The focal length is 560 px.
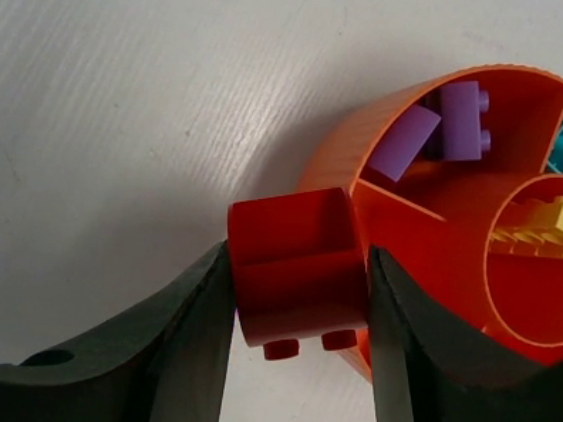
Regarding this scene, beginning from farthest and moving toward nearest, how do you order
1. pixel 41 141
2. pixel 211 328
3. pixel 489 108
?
pixel 41 141 > pixel 489 108 > pixel 211 328

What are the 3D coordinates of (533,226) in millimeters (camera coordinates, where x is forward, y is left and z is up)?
(198, -93, -6)

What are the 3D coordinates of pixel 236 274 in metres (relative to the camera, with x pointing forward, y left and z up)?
(0.142, 0.011, -0.016)

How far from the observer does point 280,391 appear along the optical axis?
0.962ft

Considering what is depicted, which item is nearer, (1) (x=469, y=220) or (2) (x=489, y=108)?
(1) (x=469, y=220)

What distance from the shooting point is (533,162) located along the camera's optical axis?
219mm

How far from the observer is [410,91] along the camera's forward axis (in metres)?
0.211

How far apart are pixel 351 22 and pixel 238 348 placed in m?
0.180

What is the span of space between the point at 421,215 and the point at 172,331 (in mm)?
135

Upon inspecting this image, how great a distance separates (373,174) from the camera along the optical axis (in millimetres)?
216

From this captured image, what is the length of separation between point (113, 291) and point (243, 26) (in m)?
0.143

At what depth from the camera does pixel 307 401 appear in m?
0.297

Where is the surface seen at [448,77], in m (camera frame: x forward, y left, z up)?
(0.201, -0.062, 0.050)

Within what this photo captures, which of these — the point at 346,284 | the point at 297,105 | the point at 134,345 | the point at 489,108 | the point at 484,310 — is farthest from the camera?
the point at 297,105

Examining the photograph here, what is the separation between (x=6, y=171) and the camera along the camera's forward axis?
253 millimetres

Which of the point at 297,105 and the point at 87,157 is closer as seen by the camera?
the point at 87,157

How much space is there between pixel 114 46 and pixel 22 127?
5.5cm

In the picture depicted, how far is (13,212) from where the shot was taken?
255 millimetres

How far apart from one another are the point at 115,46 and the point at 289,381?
187 millimetres

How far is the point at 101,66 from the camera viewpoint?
26.0 centimetres

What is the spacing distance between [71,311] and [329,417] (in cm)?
14.3

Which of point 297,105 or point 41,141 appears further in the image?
point 297,105

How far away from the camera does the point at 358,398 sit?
0.305 meters
